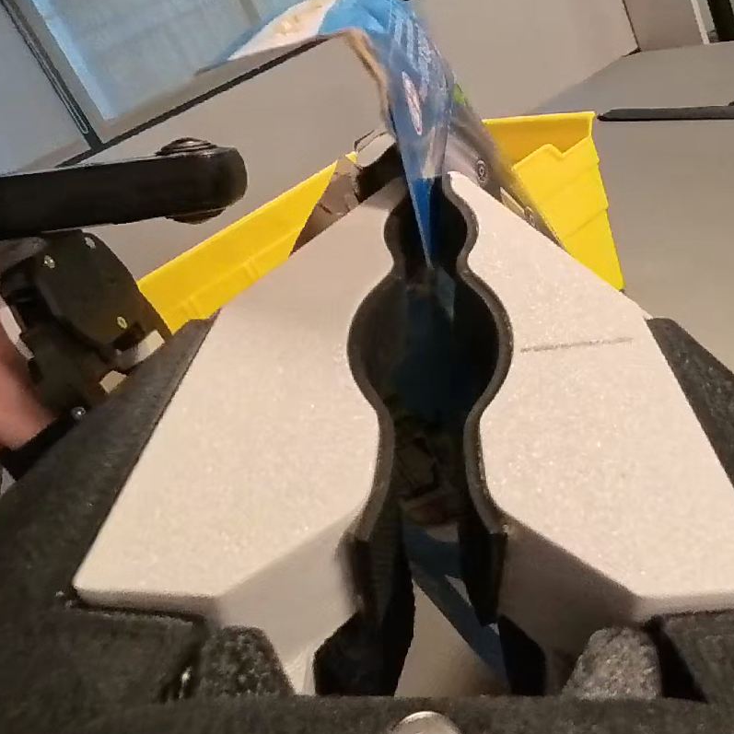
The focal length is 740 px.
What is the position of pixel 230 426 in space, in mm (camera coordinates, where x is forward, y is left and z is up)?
(85, 14, -5)

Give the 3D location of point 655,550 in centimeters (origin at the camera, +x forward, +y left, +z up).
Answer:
(6.9, -2.7, -1.6)

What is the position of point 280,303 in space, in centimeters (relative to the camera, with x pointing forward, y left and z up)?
(10.1, 1.1, 1.0)

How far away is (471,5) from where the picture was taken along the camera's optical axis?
3010 mm

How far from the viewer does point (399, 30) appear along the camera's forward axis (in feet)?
0.422

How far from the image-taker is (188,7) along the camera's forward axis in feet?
8.814

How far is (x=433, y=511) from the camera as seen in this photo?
0.636 feet

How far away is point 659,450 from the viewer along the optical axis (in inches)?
3.06

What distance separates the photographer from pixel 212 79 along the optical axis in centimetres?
277.6

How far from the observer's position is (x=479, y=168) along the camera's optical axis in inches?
5.48

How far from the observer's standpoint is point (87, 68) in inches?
103.31

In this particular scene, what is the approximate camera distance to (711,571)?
0.067 m
